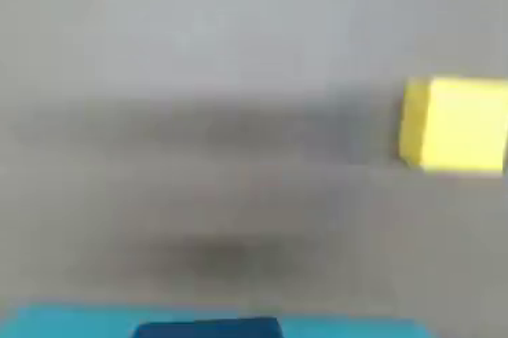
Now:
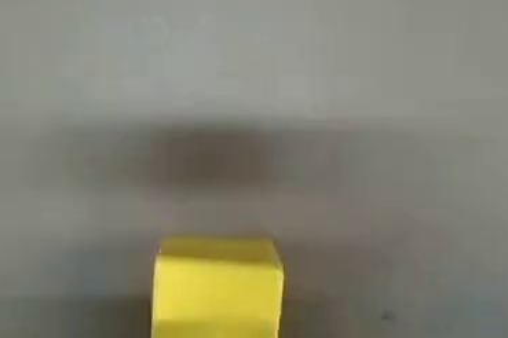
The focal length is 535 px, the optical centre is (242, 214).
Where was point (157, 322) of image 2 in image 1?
[429, 128]
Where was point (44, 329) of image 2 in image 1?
[315, 153]
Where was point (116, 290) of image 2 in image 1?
[368, 125]
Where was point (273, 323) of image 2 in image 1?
[505, 130]
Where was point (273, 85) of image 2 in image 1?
out of view
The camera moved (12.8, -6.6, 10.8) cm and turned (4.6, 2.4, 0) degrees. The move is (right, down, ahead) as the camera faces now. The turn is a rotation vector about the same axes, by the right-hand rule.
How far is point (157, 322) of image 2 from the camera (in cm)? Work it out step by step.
In image 1: (429, 128)
Lens distortion: small
Without the rotation = (429, 128) rotated by (-4.6, -2.4, 0) degrees = (403, 172)
Parallax in x = 403 − 157 = 246 px
Pixels from centre = 403 − 242 = 161 px
Depth = (focal length × move right − pixels from centre × move ahead) ÷ parallax = (535 × 12.8 − 161 × 10.8) ÷ 246 = (6848 − 1738.8) ÷ 246 = 5109.2 ÷ 246 = 20.8 cm
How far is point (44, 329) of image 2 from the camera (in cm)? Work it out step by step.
In image 1: (315, 153)
Lens distortion: small
Without the rotation = (315, 153) rotated by (-4.6, -2.4, 0) degrees = (292, 196)
Parallax in x = 292 − 44 = 248 px
Pixels from centre = 292 − 242 = 50 px
Depth = (focal length × move right − pixels from centre × move ahead) ÷ parallax = (535 × 12.8 − 50 × 10.8) ÷ 248 = (6848 − 540) ÷ 248 = 6308 ÷ 248 = 25.4 cm
